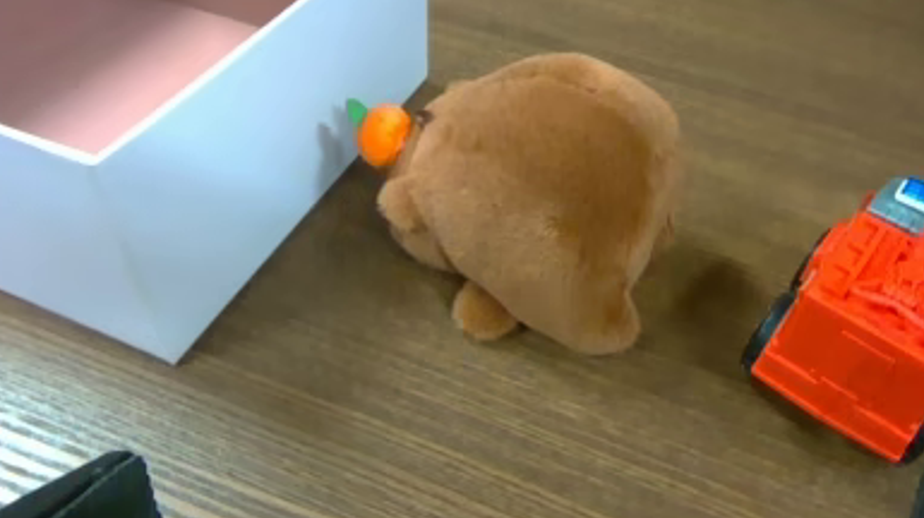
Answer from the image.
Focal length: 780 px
- If the red truck were picked up and set down at the orange carrot, which way would it have moved across the image: left or right?
- left
- To reach the orange carrot, which vertical direction in the picture must the red truck travel?
- up
